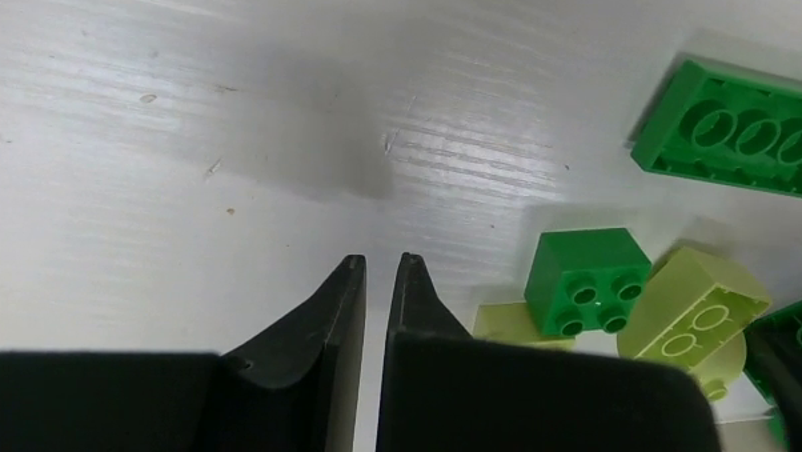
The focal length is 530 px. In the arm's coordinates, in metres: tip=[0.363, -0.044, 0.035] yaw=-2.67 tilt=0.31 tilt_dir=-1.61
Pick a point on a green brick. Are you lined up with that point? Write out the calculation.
Green brick: at (588, 274)
Where the gripper would land: (355, 225)
Offset right in the image ≈ 0.071 m
Offset up in the image ≈ -0.012 m
Image right, in the arm's axes = (cos(yaw), sin(yaw)) = (cos(-2.67), sin(-2.67)) = (-0.891, -0.454)
Image up, in the arm's axes = (-sin(yaw), cos(yaw)) = (0.454, -0.891)
Move = offset right * image right + offset up * image up = 0.071 * (-0.891, -0.454) + (-0.012) * (0.454, -0.891) = (-0.069, -0.022) m
Goal = tip + move = (0.363, -0.044) + (-0.069, -0.022) = (0.294, -0.066) m
Distance to move = sqrt((-0.069)^2 + (-0.022)^2) = 0.072 m
Lined up (within 0.02 m)? 0.072 >= 0.02, so no
